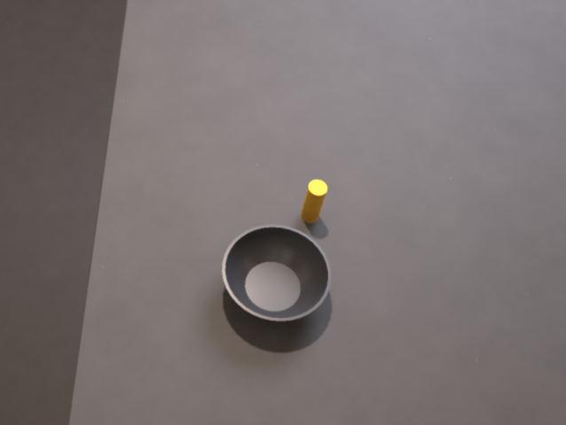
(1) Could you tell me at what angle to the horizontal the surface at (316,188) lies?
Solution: 1°
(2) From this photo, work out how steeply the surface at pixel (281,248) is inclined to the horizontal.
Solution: 50°
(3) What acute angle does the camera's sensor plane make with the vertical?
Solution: 56°
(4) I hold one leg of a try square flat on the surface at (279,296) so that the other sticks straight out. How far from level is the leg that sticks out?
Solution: 90°
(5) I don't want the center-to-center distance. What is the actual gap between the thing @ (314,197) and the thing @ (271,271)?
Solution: 37 millimetres
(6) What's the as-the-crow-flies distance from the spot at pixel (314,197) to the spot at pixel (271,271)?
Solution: 88 millimetres
